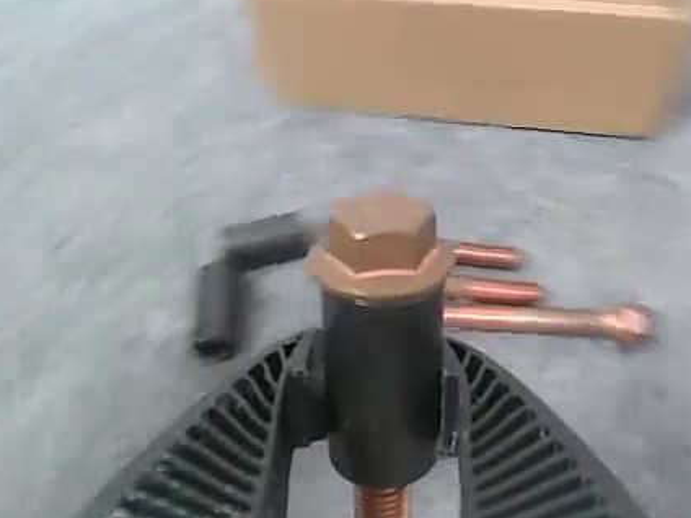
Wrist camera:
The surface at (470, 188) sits 320 millimetres from the camera.
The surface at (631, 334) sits 253 millimetres from the camera.
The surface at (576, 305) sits 279 millimetres from the camera.
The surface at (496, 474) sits 92 millimetres from the camera.
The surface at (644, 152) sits 319 millimetres from the camera.
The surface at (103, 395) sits 286 millimetres from the camera.
